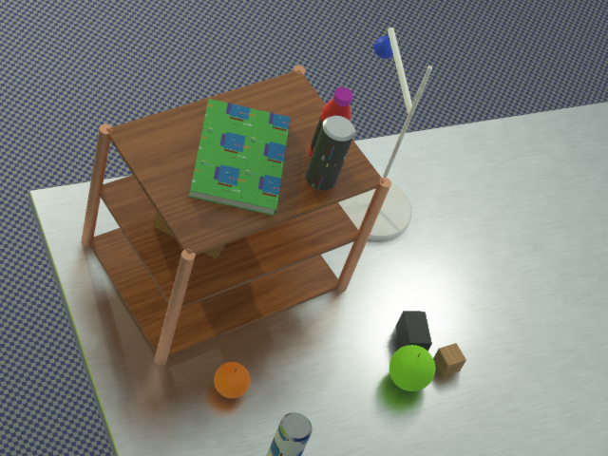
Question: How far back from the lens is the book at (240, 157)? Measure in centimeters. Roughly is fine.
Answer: ~227 centimetres.

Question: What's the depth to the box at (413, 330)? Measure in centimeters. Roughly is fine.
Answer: ~247 centimetres.

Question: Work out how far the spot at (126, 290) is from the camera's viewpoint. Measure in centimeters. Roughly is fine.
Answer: ~244 centimetres.

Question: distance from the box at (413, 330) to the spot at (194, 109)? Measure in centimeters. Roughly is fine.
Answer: ~56 centimetres.

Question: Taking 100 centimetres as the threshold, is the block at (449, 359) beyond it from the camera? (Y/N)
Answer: Y.

